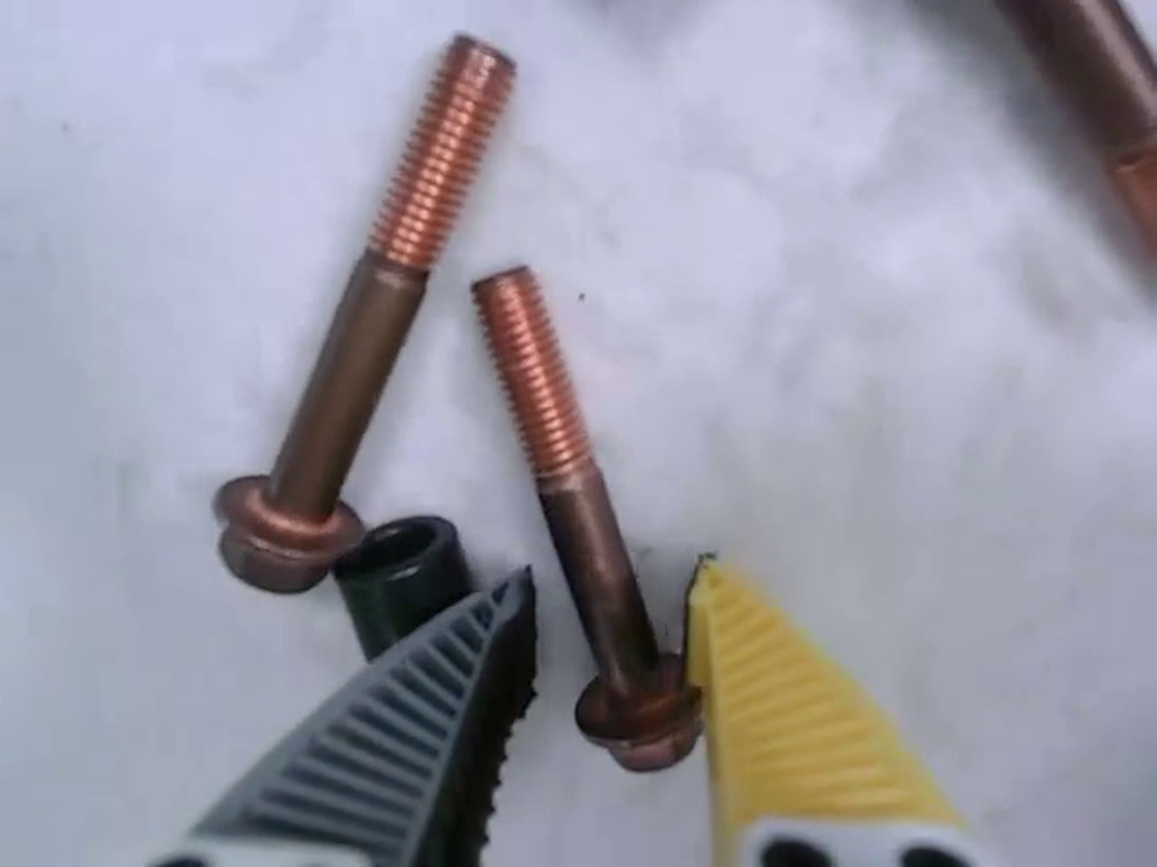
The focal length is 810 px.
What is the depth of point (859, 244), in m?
0.12
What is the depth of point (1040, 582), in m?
0.13
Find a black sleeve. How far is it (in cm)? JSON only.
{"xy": [402, 569], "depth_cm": 12.3}
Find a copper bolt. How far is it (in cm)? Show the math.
Position in the image: (568, 488)
Edges: (472, 287), (661, 766)
Span in pixels = √((661 − 472)² + (766 − 287)²) = 515 px
Physical span ≈ 7.8 cm
Distance from the camera = focal length × physical span / span in pixels = 810 × 7.8 / 515 = 12.3 cm
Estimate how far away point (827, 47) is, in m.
0.11
